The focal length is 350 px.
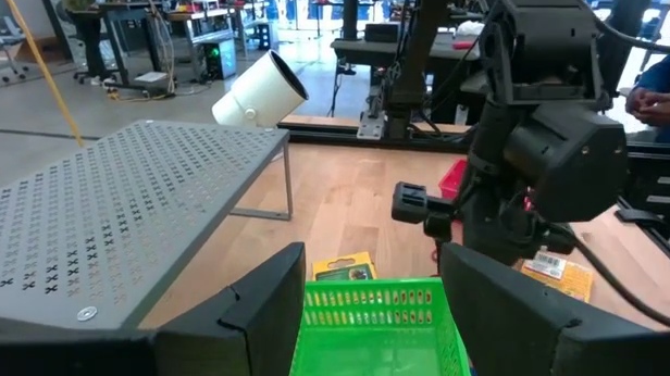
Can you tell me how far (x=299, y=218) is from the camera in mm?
521

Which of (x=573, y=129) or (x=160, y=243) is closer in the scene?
(x=573, y=129)

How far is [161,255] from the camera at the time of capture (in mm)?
242

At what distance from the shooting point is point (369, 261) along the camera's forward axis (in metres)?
0.410

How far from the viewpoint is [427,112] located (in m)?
1.034

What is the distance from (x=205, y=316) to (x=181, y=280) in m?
0.390

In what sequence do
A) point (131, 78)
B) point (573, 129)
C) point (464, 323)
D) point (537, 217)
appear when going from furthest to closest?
point (131, 78)
point (537, 217)
point (573, 129)
point (464, 323)

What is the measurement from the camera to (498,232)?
0.290 m

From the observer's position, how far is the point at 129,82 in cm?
397.9

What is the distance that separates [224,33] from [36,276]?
4.671 meters

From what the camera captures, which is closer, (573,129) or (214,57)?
(573,129)

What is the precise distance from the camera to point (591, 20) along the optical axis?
264 mm

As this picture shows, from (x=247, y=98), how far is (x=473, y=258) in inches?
22.70

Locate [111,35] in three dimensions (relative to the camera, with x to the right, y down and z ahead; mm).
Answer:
(-2400, -1641, 3813)

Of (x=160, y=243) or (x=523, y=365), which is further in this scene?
(x=160, y=243)

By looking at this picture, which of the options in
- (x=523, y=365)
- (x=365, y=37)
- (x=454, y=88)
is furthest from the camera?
(x=365, y=37)

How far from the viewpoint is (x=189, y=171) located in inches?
14.04

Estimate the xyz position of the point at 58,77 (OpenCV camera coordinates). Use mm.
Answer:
(-3709, -1479, 4764)

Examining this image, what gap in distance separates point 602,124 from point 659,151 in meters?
0.649

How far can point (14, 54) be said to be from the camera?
490.1cm

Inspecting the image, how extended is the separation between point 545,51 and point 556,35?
0.044ft

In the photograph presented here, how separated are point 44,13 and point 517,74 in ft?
20.843

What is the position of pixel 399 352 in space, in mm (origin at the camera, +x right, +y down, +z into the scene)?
(58, 147, 309)
